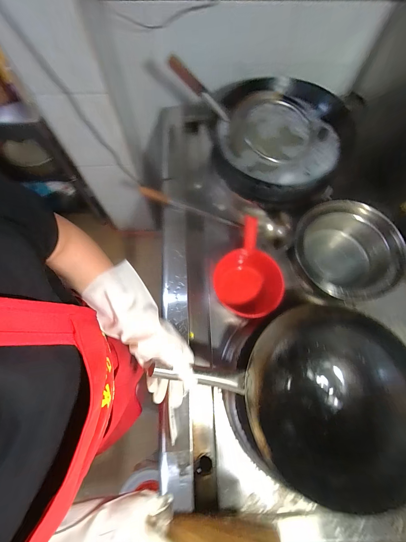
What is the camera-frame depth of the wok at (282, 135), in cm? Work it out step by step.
Edges: (213, 142), (353, 142)
Actual size parallel to the image plane ≈ 45.0 cm
Size in pixels = 353 - 213 = 140 px
Focal length ≈ 230 px
Distance from the camera = focal length · actual size / size in pixels = 230 · 45.0 / 140 = 73.9 cm
